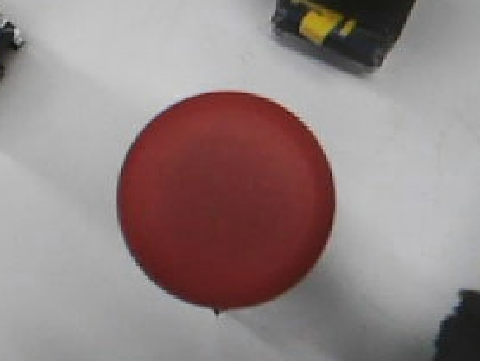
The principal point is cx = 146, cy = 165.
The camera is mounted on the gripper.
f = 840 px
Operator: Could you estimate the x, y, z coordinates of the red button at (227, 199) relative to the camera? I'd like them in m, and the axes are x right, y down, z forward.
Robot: [0.014, 0.006, 0.147]
